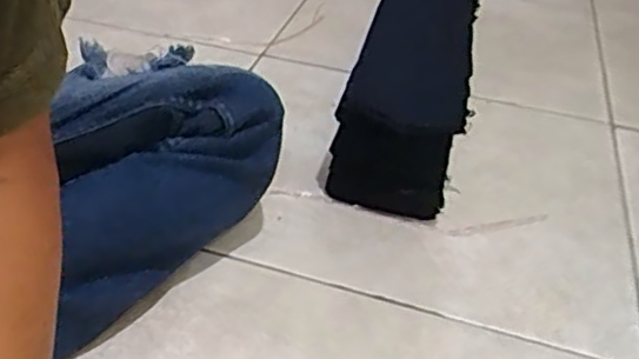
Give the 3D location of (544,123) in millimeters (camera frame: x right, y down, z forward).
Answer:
(226, -54, 823)

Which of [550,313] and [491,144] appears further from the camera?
[491,144]

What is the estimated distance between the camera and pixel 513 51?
103.5 centimetres

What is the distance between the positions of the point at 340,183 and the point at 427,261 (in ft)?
0.352

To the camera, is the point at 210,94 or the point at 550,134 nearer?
the point at 210,94

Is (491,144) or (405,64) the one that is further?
(491,144)

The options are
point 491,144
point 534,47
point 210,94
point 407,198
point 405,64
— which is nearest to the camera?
point 210,94

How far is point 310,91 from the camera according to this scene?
850 millimetres

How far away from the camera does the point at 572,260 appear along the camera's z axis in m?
0.620

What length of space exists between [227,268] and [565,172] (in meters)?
0.379

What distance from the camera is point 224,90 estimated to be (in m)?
0.534

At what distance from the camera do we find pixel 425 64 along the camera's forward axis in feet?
2.345

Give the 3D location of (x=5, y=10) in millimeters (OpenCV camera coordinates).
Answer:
(-115, -63, 250)

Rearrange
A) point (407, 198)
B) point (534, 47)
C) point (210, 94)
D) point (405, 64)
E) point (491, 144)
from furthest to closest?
point (534, 47), point (491, 144), point (405, 64), point (407, 198), point (210, 94)

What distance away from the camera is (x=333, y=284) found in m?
0.550

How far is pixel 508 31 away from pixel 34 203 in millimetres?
925

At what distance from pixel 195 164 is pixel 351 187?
0.189 metres

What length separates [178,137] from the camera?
1.622 ft

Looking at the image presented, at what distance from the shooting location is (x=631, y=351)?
0.533m

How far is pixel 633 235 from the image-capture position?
26.87 inches

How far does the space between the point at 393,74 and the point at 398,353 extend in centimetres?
29.3

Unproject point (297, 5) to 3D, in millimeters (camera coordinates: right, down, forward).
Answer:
(-41, -251, 1087)

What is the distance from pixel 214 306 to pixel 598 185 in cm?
41.9
